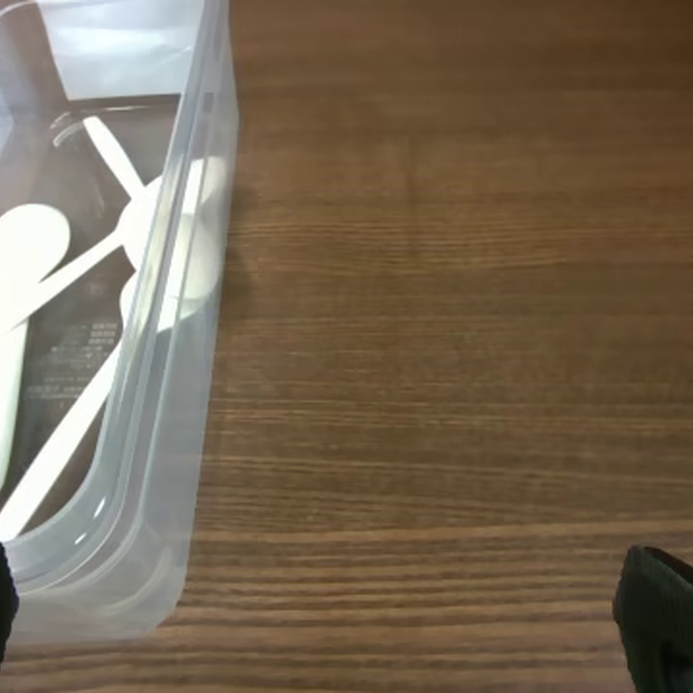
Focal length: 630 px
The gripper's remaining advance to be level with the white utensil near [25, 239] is 21.7 cm.
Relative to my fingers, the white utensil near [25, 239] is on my left.
